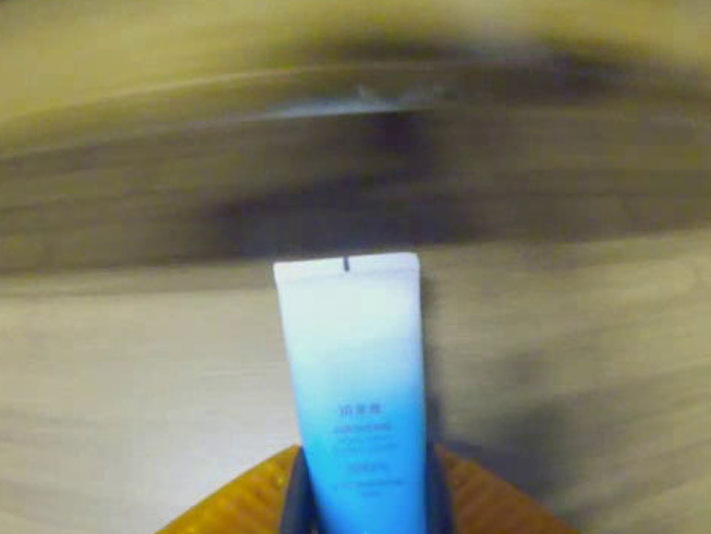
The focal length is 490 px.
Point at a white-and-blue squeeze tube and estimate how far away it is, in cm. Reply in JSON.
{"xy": [359, 417], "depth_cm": 12.5}
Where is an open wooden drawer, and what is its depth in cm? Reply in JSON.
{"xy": [77, 417], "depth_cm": 17.4}
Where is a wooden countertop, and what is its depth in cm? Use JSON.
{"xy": [362, 12], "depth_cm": 11.1}
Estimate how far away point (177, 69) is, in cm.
9.8
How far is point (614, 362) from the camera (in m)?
0.196
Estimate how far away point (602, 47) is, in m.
0.108
